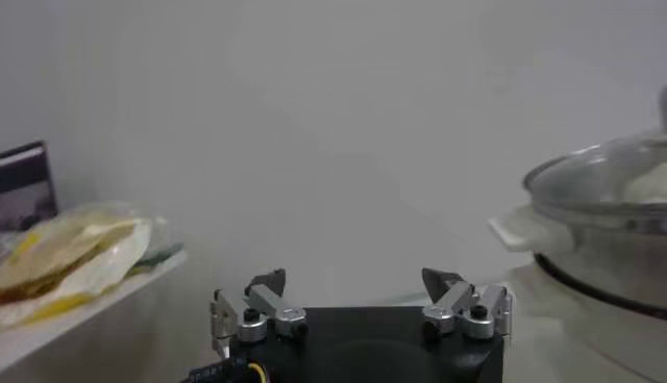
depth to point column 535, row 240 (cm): 27
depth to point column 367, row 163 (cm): 60
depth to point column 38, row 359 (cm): 76
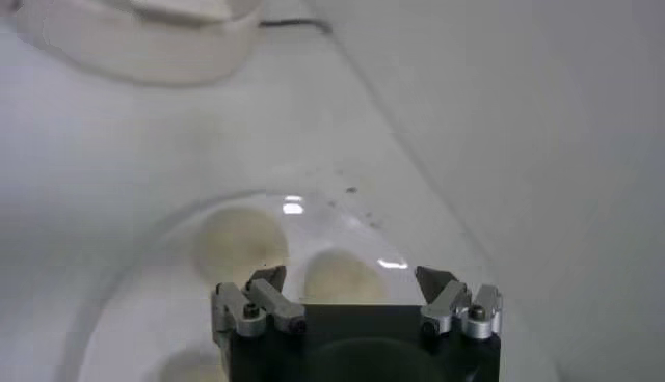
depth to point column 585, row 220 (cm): 38
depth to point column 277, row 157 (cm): 37
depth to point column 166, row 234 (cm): 28
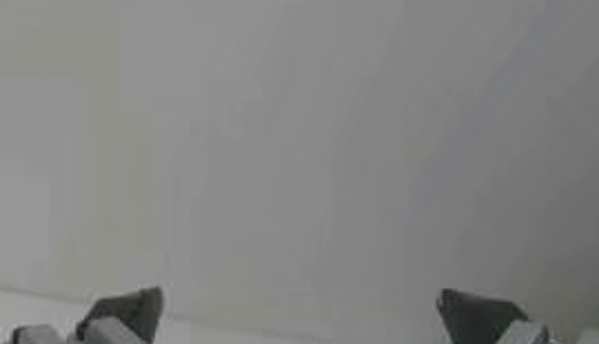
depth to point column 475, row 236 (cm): 59
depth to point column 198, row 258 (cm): 60
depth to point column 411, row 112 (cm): 57
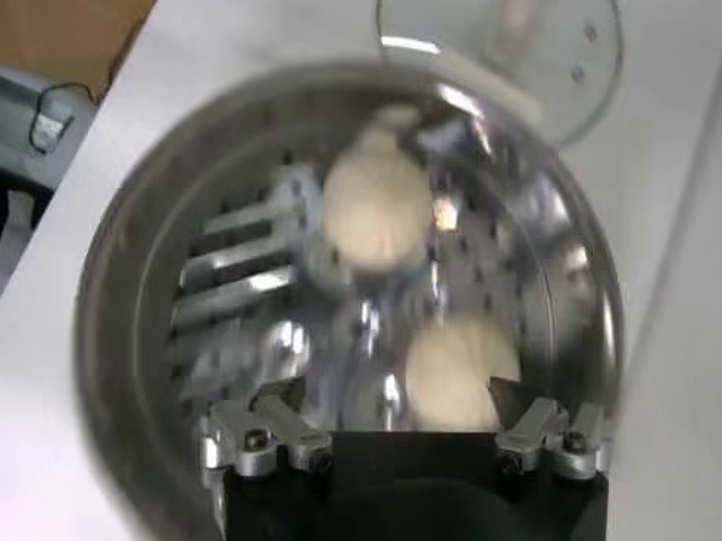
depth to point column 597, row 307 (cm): 28
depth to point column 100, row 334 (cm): 25
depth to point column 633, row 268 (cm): 53
